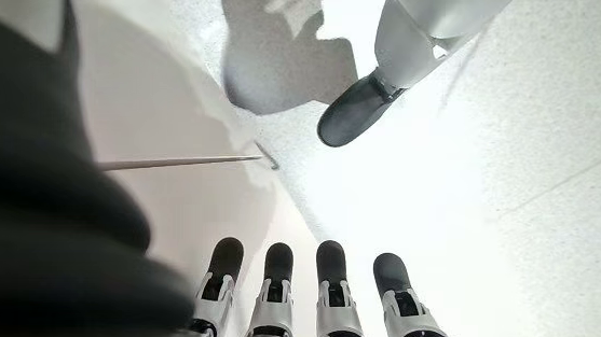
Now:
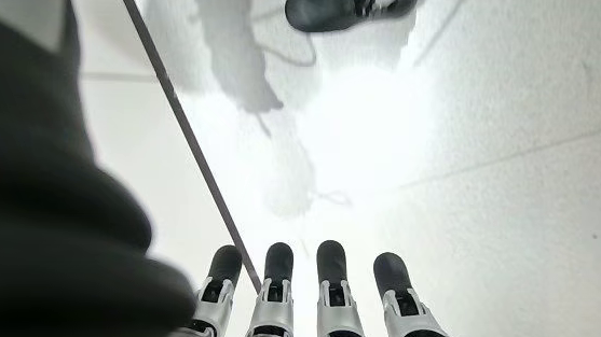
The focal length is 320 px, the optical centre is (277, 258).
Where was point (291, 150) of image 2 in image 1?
[373, 193]
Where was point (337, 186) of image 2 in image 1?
[428, 219]
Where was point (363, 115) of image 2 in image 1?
[443, 143]
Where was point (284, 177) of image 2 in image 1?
[369, 221]
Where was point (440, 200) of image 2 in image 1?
[548, 208]
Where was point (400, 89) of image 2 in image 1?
[478, 109]
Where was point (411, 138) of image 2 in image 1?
[500, 153]
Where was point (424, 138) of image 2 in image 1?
[514, 149]
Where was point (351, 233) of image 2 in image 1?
[453, 264]
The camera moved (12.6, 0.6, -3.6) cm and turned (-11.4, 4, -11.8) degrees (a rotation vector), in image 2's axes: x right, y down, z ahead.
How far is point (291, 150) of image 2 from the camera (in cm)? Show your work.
In image 1: (373, 193)
Lens distortion: small
With the camera's turn undone = (373, 193) rotated by (11.4, -4, 11.8) degrees = (372, 146)
Parallax in x = 372 - 291 = 81 px
Pixels from centre = 372 - 277 = 95 px
Depth = (focal length × move right - pixels from centre × move ahead) / parallax = (320 × 12.6 - 95 × (-3.6)) / 81 = (4032 - (-342)) / 81 = 4374 / 81 = 54.0 cm
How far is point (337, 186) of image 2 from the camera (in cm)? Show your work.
In image 1: (428, 219)
Lens distortion: small
With the camera's turn undone = (428, 219) rotated by (11.4, -4, 11.8) degrees = (418, 185)
Parallax in x = 418 - 337 = 81 px
Pixels from centre = 418 - 277 = 141 px
Depth = (focal length × move right - pixels from centre × move ahead) / parallax = (320 × 12.6 - 141 × (-3.6)) / 81 = (4032 - (-507.6)) / 81 = 4539.6 / 81 = 56.0 cm
